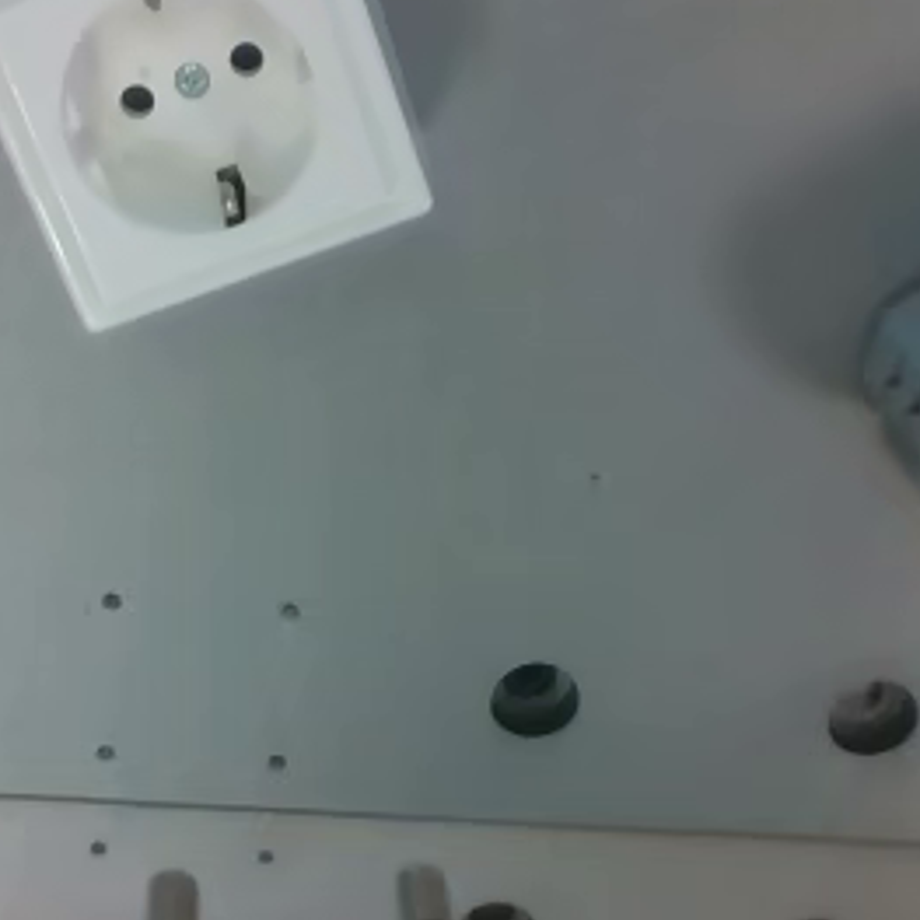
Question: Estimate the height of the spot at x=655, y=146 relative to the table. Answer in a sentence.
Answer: It's 0.0cm up.

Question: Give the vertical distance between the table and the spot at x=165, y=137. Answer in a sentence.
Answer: Its height is 3.4cm.

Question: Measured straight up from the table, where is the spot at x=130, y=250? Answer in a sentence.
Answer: Its height is 5.1cm.

